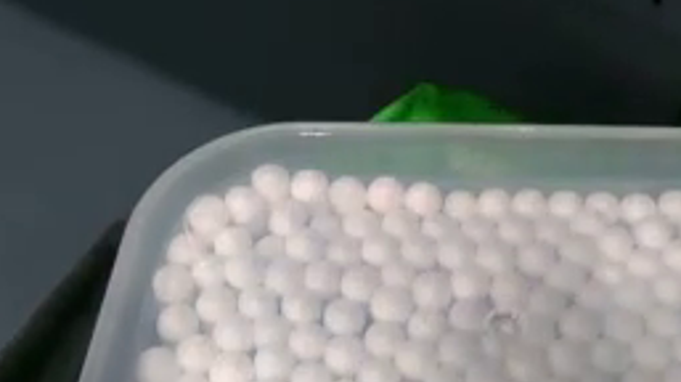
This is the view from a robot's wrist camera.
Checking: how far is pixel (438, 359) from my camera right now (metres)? 0.085 meters.
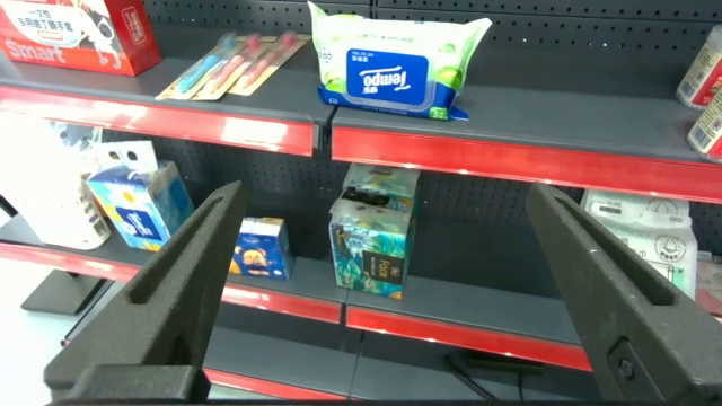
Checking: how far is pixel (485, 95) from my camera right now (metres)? 0.497 meters.
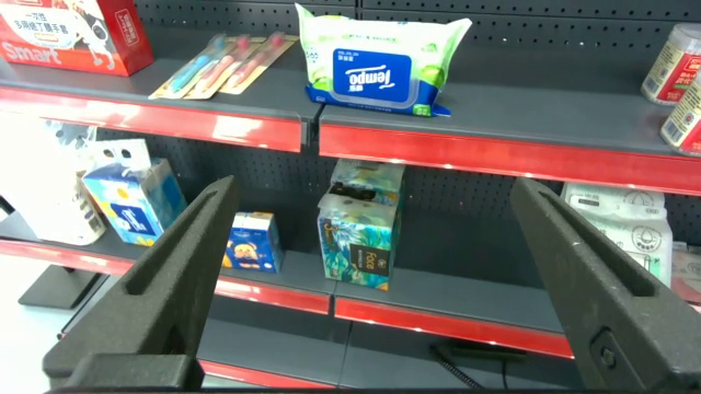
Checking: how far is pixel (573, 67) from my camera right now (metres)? 0.563 meters.
